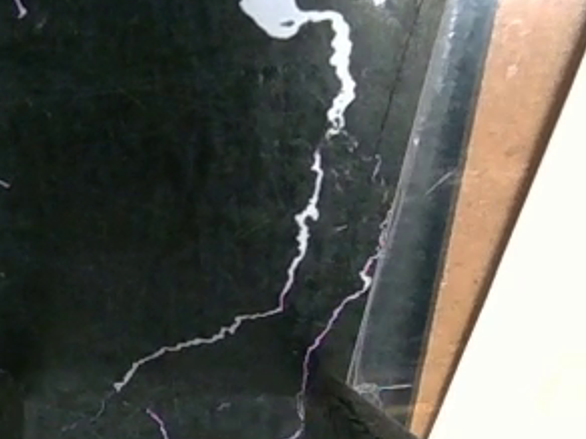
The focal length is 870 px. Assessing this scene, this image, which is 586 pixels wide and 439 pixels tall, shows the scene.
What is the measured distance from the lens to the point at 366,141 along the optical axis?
0.12 m

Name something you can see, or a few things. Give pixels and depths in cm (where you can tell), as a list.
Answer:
- clear sheet [436,191]
- brown backing board [546,53]: 11.7 cm

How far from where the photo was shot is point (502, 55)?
0.385 feet

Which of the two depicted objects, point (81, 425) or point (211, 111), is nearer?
point (211, 111)

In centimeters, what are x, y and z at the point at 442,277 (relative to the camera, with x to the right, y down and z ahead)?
(2.2, 0.9, 13.4)

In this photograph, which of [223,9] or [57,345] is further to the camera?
[57,345]

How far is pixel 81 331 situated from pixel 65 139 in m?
0.04

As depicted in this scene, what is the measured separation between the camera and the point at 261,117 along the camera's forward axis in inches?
4.71

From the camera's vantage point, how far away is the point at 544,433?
0.547ft

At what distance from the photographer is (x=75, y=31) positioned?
108 millimetres

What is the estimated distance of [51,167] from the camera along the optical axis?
119 millimetres

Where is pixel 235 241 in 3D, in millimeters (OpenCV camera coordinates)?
(-9, 3, 131)

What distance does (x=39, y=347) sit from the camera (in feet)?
0.45

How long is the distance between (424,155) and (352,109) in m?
0.01

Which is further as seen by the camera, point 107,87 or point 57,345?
point 57,345

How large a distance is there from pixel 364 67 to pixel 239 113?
0.02 m

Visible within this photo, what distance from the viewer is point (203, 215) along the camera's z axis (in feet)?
0.42

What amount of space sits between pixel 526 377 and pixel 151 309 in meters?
0.07
